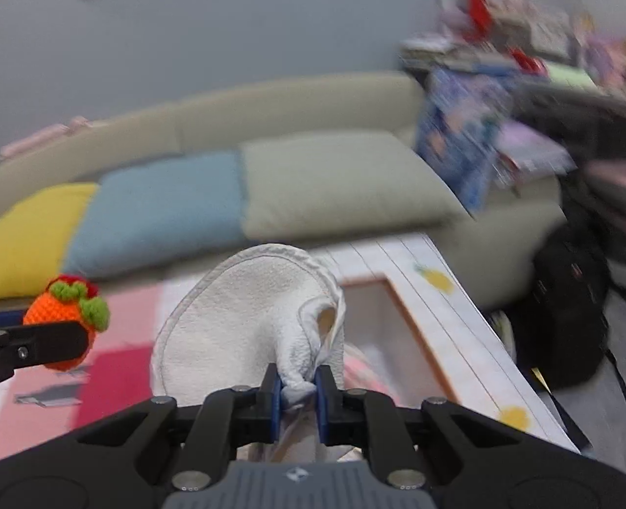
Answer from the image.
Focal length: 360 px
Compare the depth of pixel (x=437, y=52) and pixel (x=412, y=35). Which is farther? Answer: pixel (x=412, y=35)
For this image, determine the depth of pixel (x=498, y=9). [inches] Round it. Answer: 46
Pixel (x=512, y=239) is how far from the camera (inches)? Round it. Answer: 32
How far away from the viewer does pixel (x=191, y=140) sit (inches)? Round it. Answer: 49
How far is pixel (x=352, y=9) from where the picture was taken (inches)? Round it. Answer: 51
